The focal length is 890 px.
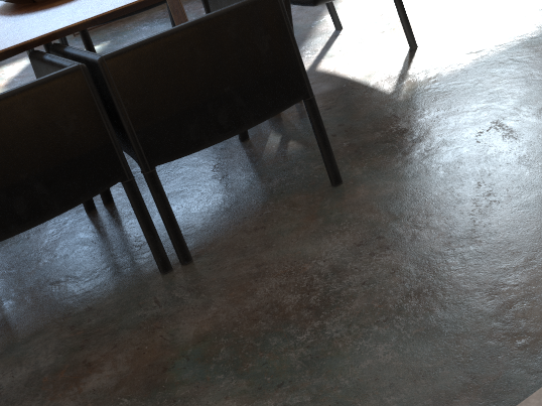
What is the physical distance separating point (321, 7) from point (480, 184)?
2.64m

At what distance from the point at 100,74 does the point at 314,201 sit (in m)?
0.89

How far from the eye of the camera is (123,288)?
309 cm

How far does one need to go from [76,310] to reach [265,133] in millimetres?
1309

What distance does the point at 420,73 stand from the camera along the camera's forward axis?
418 cm

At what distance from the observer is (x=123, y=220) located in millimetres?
3558

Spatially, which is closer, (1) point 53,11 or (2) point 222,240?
(2) point 222,240

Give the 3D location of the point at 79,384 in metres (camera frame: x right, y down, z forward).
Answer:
(-0.56, 0.53, 2.67)

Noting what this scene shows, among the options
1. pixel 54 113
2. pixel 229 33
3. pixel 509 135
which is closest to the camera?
pixel 54 113

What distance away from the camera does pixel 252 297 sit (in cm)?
285

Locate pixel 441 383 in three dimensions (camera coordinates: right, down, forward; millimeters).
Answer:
(441, 467, 2268)

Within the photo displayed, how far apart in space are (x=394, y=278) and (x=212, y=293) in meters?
0.60

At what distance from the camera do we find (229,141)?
13.1 ft

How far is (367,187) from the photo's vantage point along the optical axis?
130 inches

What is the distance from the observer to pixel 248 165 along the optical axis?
3.73 metres

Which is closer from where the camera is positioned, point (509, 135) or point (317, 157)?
point (509, 135)

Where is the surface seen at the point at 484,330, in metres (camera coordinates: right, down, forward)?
(0.59, 0.35, 2.41)

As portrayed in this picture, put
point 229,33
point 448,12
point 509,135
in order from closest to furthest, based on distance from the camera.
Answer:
point 229,33
point 509,135
point 448,12

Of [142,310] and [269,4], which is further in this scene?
[269,4]

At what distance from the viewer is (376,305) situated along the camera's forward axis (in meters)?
2.64

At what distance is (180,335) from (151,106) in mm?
773

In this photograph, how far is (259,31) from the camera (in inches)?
124

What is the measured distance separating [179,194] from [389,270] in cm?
115
